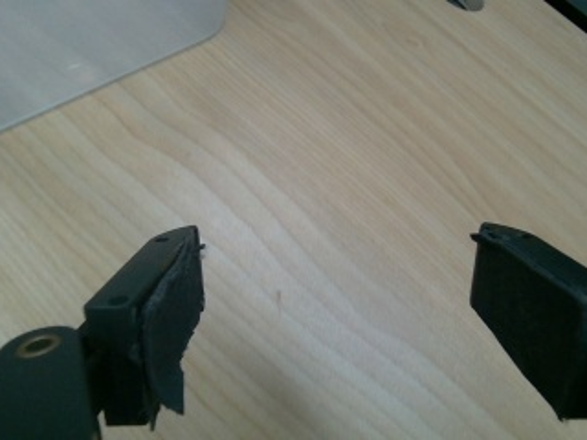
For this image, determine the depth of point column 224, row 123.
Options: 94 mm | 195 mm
195 mm
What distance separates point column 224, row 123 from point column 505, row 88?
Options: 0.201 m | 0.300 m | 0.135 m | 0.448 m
0.201 m
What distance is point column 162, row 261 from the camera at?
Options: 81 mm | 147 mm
81 mm
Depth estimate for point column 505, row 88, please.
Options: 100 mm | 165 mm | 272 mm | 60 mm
272 mm
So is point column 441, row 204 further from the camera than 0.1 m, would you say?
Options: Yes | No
Yes
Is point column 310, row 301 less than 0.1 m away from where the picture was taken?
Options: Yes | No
No
